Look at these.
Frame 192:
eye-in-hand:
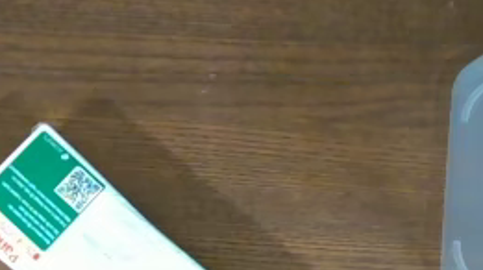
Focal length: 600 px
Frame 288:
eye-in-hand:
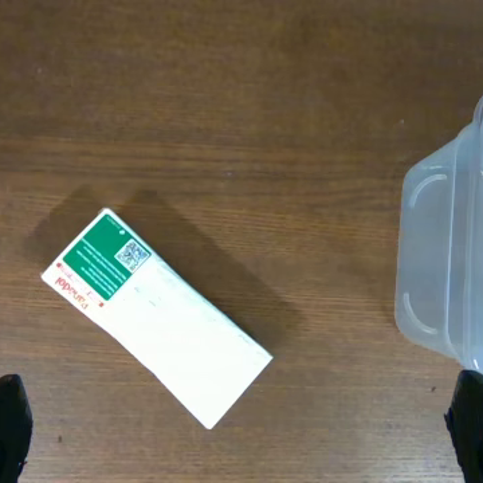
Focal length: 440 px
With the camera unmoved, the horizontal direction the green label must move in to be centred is right.
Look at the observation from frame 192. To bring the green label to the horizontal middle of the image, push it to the right.
